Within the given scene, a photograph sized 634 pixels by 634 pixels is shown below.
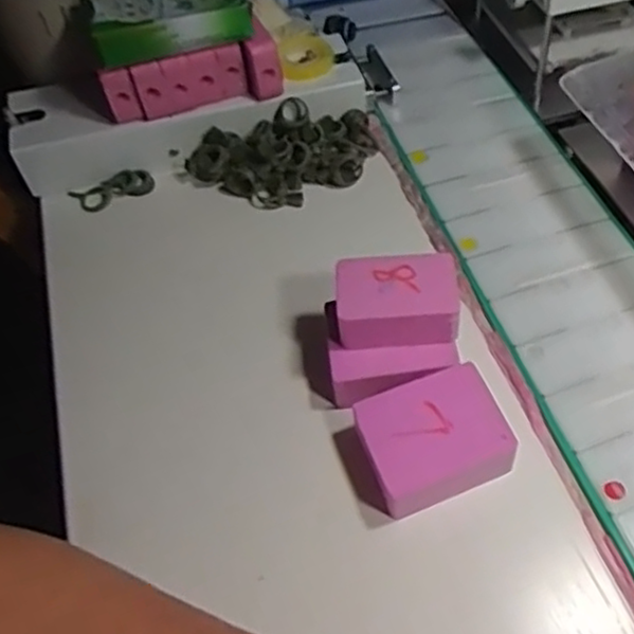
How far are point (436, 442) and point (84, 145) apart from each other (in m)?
0.33

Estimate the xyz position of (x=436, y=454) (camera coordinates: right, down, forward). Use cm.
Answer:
(6.3, 7.1, 37.2)

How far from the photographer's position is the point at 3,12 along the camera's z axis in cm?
52.8

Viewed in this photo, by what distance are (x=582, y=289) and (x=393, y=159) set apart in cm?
18.6

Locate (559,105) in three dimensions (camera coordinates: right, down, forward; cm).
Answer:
(20.4, -17.8, 57.4)

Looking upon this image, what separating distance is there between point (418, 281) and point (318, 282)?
97 mm

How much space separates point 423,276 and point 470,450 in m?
0.10

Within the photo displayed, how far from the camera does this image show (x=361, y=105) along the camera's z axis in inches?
21.96

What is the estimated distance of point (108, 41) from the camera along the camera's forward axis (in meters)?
0.47

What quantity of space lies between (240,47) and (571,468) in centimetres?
35.0

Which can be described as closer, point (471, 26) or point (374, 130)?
point (374, 130)

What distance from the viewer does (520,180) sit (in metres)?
0.52

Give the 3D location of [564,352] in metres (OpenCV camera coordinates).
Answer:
(0.151, 0.022, 0.422)

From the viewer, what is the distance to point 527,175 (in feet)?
1.70

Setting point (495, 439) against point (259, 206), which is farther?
point (259, 206)

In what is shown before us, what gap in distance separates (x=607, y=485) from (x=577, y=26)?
0.39m

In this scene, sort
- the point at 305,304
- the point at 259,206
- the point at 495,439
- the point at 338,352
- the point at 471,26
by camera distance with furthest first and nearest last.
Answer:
1. the point at 471,26
2. the point at 259,206
3. the point at 305,304
4. the point at 338,352
5. the point at 495,439

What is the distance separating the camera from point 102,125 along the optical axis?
0.52 metres

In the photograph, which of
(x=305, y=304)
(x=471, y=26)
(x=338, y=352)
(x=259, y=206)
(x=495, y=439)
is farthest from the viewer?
(x=471, y=26)

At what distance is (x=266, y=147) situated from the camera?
528 millimetres

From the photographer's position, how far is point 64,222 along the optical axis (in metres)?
0.55

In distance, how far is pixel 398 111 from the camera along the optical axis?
0.57 m

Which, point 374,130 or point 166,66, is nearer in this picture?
point 166,66
